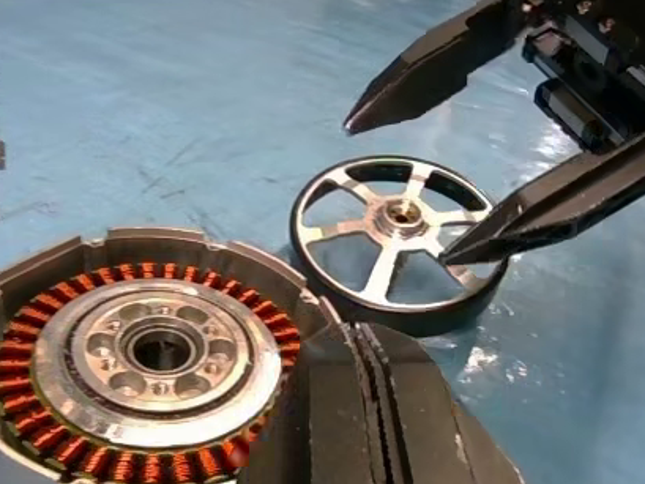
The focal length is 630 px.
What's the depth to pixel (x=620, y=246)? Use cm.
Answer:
31.6 cm
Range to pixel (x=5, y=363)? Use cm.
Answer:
14.1 cm
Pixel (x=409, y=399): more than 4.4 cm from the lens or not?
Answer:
yes
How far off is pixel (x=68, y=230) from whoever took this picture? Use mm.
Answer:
247 mm
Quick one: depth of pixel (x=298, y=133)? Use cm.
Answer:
36.7 cm
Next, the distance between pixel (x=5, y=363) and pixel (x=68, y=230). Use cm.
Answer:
11.4 cm
